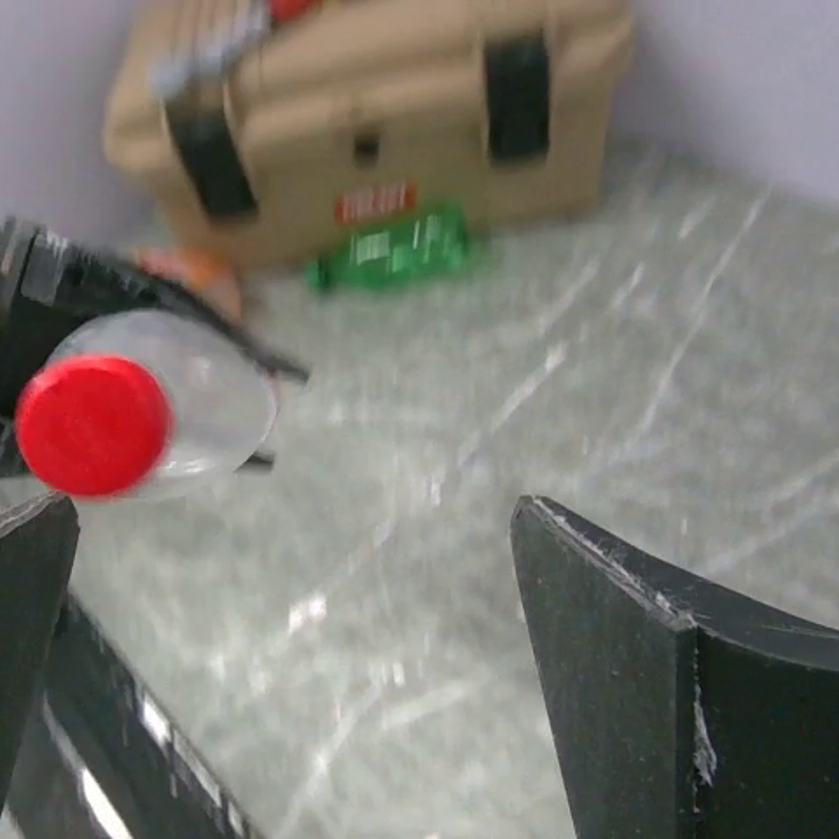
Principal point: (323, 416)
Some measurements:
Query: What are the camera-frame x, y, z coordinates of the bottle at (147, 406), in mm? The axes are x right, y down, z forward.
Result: (-44, -2, 192)
